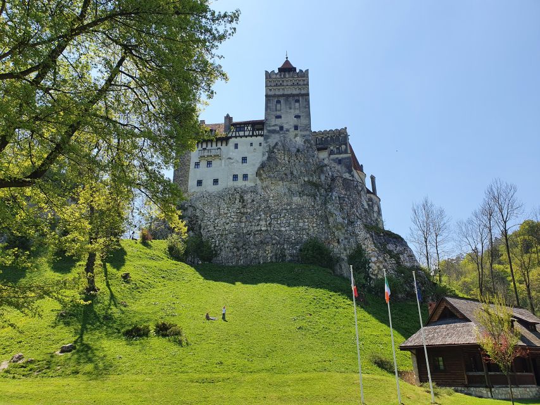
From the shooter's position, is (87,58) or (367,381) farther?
(367,381)

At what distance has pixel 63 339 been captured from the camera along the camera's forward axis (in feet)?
83.8

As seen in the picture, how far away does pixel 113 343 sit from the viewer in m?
25.9

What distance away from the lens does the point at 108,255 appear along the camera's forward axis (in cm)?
3909

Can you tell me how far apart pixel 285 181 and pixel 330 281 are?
18983 mm

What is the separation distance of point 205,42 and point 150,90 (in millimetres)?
2554

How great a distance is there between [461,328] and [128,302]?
90.4ft

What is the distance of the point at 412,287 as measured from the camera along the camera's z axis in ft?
148

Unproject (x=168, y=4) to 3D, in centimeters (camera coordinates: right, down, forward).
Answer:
(-309, -602, 1107)

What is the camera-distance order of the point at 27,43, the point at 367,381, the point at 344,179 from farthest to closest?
the point at 344,179 > the point at 367,381 > the point at 27,43

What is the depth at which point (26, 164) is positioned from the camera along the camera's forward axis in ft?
39.0

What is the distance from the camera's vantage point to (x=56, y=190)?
36.2 ft

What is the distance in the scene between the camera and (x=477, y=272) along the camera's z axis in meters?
59.4

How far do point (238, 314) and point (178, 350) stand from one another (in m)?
8.74

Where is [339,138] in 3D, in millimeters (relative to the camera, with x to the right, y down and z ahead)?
(11813, -11000, 62531)

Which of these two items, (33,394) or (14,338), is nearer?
(33,394)

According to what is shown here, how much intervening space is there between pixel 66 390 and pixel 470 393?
80.4 ft

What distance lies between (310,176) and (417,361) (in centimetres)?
3486

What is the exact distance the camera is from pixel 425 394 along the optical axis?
899 inches

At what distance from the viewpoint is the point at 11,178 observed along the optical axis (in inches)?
400

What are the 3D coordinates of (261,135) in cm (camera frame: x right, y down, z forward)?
(-138, -1119, 6122)

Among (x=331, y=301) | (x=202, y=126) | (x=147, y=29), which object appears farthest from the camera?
(x=331, y=301)

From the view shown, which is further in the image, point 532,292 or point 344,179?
point 344,179
